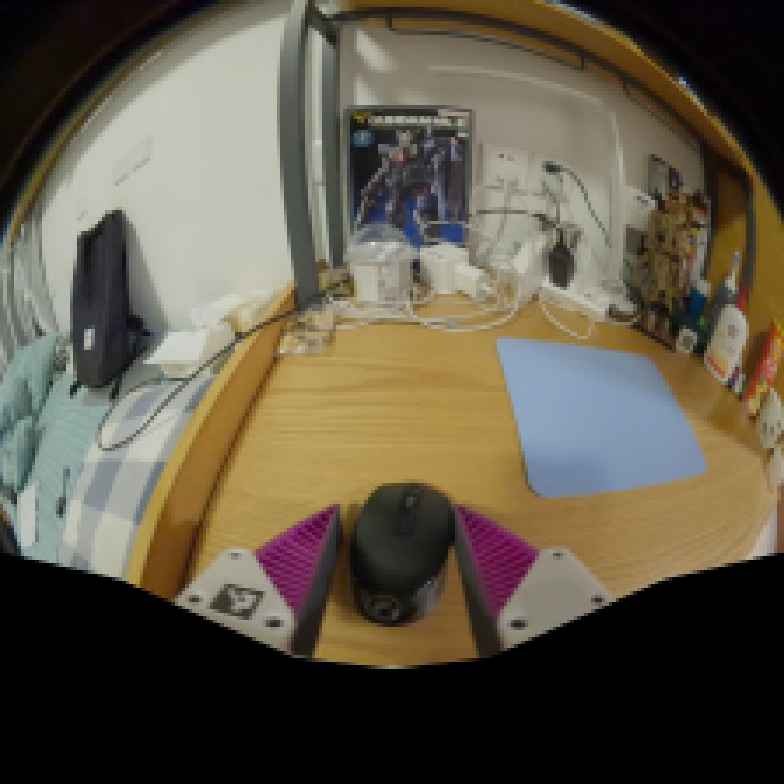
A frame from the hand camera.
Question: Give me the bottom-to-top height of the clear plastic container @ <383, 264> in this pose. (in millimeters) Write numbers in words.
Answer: One hundred millimetres

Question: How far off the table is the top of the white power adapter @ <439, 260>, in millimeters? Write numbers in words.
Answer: Sixty-one millimetres

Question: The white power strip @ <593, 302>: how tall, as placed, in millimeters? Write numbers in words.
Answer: Forty-two millimetres

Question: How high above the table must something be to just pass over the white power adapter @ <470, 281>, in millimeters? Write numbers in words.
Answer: Forty-four millimetres

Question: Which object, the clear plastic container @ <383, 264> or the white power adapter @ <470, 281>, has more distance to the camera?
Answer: The white power adapter

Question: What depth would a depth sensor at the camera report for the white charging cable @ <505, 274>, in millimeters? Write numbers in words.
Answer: Four hundred one millimetres

